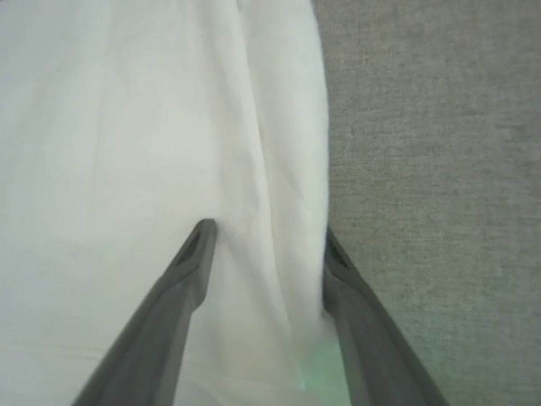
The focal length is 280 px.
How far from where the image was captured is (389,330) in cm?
6.6

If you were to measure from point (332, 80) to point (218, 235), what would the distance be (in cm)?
7.5

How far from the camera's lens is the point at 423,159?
0.330 ft

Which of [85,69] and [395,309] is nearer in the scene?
[395,309]

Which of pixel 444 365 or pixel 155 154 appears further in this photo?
pixel 155 154

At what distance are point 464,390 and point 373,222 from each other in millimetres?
60

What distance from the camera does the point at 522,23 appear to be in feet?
0.33

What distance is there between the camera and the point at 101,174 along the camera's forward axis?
4.64 inches

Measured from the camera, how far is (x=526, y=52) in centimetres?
9.8

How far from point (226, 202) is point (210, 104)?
1.66 inches

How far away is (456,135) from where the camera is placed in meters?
0.10

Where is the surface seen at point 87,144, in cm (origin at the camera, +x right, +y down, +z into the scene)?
(-8.4, -2.7, 12.0)

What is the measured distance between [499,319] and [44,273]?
0.18 meters

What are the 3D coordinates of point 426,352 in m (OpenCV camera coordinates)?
(0.051, 0.049, 0.093)

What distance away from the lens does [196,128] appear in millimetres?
114

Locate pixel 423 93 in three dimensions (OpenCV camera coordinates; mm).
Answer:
(56, -40, 103)

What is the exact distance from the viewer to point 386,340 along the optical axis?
64mm

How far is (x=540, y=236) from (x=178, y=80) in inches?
5.64

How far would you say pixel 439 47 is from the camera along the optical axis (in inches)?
4.10

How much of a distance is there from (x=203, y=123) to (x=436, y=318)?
0.365ft

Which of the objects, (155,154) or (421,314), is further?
(155,154)
